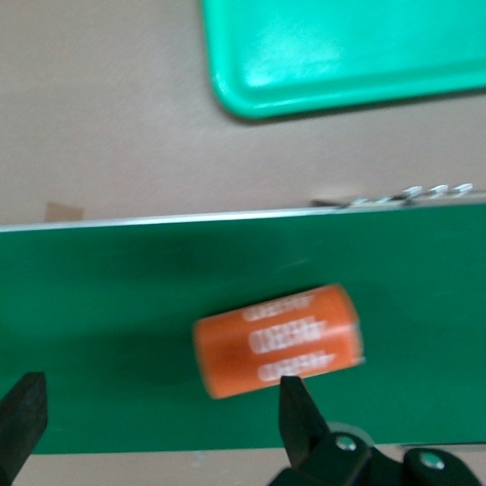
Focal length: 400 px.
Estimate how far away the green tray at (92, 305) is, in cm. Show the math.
Actual size ~ 14.8 cm
Opposite edges: (186, 217), (194, 449)
Size in the image = sqrt((194 - 186)**2 + (449 - 217)**2) = 232 px
Distance from the camera = focal length * actual size / size in the image = 400 * 14.8 / 232 = 25.5 cm
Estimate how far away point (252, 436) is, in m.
0.250
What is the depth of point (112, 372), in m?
0.248
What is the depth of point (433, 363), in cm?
23.9
